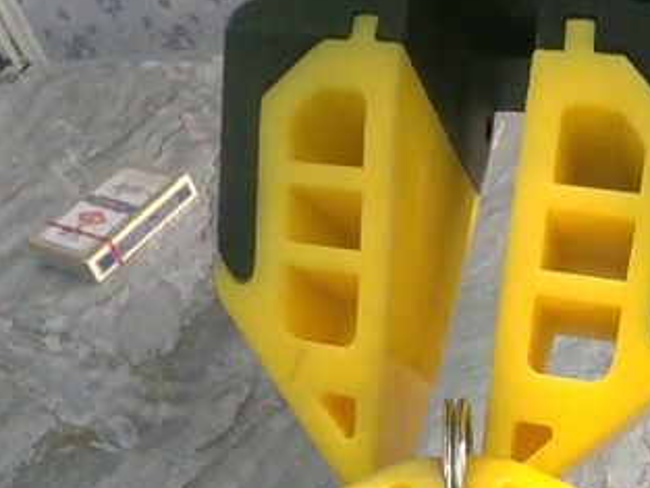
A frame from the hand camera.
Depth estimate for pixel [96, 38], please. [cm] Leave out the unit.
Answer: 86.5
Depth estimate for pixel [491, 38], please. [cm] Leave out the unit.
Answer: 13.5
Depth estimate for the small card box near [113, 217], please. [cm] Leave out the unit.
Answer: 52.1
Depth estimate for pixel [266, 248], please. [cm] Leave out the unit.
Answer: 11.3
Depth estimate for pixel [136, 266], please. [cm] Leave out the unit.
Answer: 50.5
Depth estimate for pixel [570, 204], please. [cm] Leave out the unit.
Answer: 9.6
